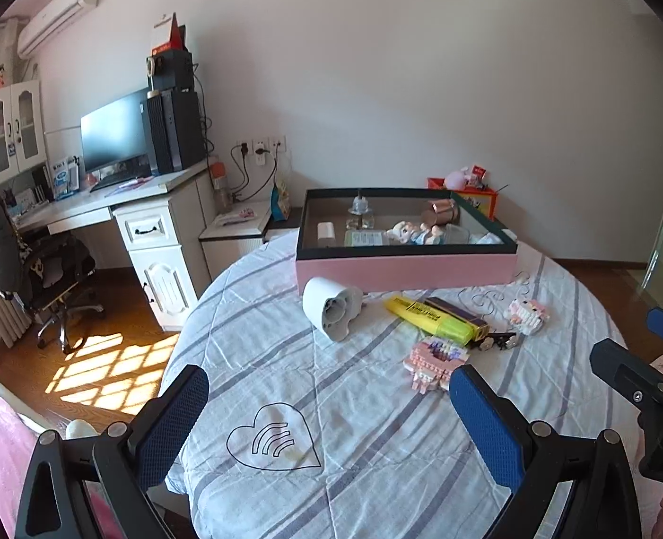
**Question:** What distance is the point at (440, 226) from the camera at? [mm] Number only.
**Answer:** 480

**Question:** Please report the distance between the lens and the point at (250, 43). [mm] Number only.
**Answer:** 1057

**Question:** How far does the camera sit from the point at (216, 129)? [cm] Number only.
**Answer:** 127.6

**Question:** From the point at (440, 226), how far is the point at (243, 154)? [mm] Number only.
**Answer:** 1177

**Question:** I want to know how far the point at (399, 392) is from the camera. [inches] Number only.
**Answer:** 8.4

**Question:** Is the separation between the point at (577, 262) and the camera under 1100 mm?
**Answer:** no

